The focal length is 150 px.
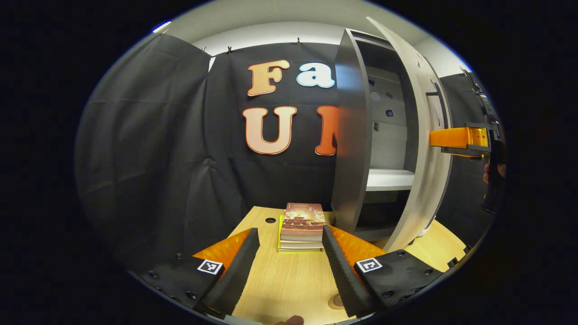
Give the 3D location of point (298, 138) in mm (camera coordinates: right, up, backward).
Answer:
(58, 164, -791)

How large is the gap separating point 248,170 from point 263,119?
1.169 ft

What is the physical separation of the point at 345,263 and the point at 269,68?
1.07 meters

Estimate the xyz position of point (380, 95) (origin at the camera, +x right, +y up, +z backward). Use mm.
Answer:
(459, 386, -528)

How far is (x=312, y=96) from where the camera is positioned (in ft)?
2.49

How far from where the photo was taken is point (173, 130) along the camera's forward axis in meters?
0.56

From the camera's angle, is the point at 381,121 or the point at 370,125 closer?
the point at 370,125

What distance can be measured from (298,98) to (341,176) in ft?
1.84

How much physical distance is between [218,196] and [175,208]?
295 millimetres

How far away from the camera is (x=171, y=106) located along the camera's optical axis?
0.52 metres

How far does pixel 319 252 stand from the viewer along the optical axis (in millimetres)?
461

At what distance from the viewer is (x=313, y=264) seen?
39.5 centimetres

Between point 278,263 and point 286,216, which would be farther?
point 286,216

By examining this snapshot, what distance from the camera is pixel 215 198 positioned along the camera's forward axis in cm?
78.9

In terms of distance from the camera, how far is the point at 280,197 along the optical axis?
0.84 m

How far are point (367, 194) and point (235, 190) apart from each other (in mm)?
750

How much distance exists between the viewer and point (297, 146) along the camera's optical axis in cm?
79.5

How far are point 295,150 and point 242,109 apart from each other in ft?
1.43

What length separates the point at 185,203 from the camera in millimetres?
620

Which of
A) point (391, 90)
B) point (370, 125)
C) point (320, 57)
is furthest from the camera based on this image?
point (320, 57)

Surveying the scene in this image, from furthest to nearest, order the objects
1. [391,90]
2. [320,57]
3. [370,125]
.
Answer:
1. [320,57]
2. [391,90]
3. [370,125]

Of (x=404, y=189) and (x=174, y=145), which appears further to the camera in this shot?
(x=174, y=145)

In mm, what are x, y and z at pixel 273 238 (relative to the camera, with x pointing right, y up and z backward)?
(-63, -363, -554)
